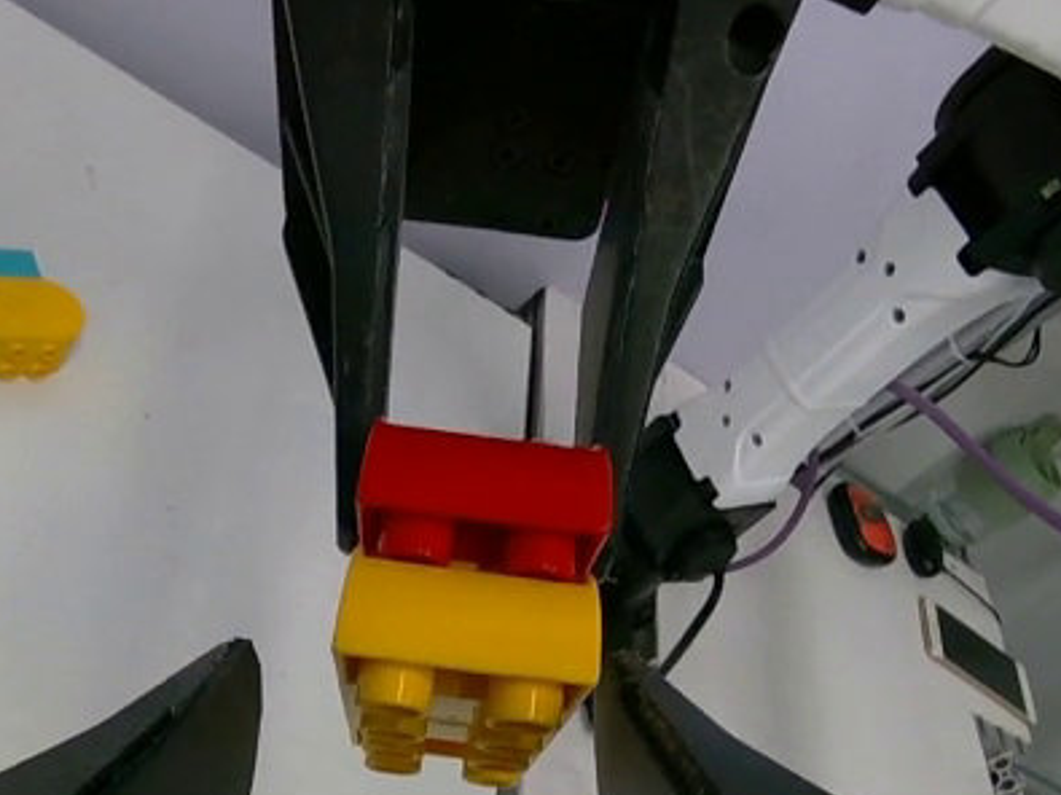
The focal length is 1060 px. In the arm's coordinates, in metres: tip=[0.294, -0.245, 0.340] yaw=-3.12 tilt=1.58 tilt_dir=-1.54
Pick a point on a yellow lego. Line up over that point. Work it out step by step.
Yellow lego: pixel (463, 662)
Going straight down, the gripper lands at: (421, 665)
Error right in the picture ≈ -0.007 m (measured in the arm's xy plane; from this camera angle, the point appears right of the landing spot)
Error up in the picture ≈ -0.015 m
Picture right, in the arm's axes = (cos(yaw), sin(yaw)) = (cos(-3.12), sin(-3.12)) = (-1.000, -0.022)
Picture up, in the arm's axes = (-sin(yaw), cos(yaw)) = (0.022, -1.000)
Move = error right × picture right + error up × picture up = -0.007 × (-1.000, -0.022) + (-0.015) × (0.022, -1.000) = (0.007, 0.015) m
New position = tip + move = (0.294, -0.245) + (0.007, 0.015) = (0.301, -0.230) m
Distance to move = √(0.007² + 0.015²) = 0.017 m
Lined up already (within 0.02 m)? 0.017 < 0.02, so yes
